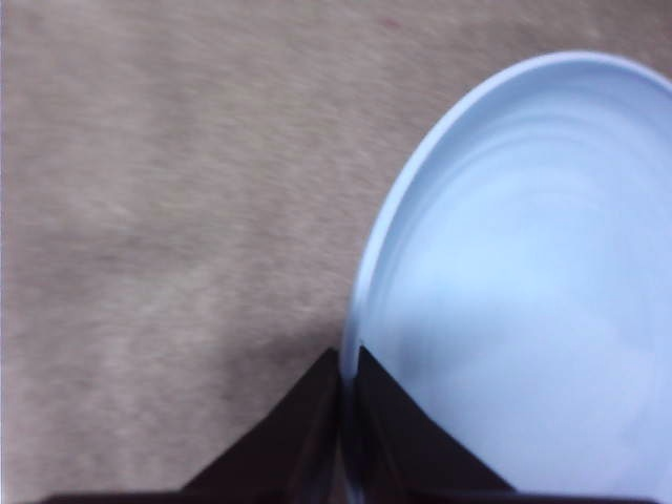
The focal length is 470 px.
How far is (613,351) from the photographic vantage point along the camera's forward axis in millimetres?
155

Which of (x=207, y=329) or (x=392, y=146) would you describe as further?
(x=392, y=146)

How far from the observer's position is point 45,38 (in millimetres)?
139

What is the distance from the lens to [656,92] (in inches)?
5.99

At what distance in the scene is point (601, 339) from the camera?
0.15 metres

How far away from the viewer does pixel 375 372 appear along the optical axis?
0.10 metres

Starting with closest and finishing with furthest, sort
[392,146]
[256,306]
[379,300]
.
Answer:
[379,300] → [256,306] → [392,146]

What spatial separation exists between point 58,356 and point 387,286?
0.09 meters

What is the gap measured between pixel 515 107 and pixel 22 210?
0.14 meters

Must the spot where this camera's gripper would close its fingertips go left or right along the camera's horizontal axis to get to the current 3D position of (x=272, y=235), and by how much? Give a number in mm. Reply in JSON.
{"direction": "left", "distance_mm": 24}

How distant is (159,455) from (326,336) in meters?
0.06

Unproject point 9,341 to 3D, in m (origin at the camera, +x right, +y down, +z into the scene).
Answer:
(-0.088, 0.024, 0.125)

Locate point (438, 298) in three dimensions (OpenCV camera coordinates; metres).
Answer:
(0.026, 0.014, 0.133)

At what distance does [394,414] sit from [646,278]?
123mm

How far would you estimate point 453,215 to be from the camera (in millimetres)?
135

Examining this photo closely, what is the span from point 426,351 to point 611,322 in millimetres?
70

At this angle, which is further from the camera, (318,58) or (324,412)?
(318,58)

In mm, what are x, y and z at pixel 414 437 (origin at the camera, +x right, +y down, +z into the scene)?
(12, 31, 79)

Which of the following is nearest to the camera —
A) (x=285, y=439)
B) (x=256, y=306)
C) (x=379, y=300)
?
(x=285, y=439)

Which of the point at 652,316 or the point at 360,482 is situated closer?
the point at 360,482

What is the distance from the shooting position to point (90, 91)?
14.0 cm

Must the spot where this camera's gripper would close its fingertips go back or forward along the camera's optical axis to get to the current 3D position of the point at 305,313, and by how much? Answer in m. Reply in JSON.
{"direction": "forward", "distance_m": 0.026}

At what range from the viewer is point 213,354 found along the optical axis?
14.0 centimetres

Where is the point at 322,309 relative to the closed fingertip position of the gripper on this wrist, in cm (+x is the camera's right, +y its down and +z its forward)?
(-0.8, -1.1, 2.8)

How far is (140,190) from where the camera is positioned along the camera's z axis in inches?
5.52

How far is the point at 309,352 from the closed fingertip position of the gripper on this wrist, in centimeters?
2.8

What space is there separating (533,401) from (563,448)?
18 mm
